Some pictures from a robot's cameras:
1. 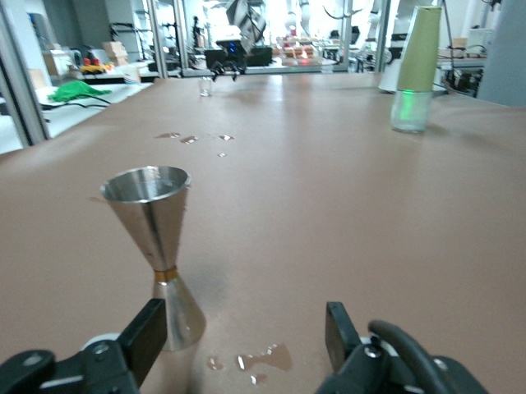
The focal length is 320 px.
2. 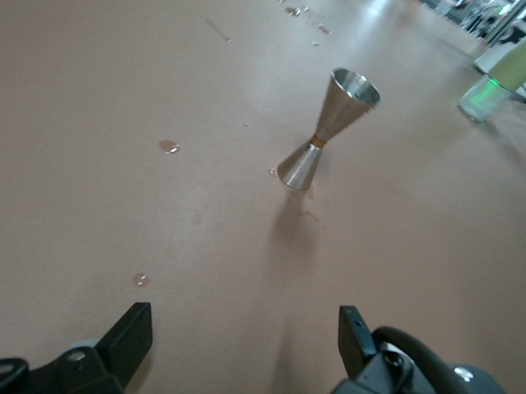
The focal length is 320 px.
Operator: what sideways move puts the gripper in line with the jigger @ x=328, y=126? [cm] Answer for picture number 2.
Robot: right: 6.6
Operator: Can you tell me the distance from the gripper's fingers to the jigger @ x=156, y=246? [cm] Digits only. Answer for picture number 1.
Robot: 6.7
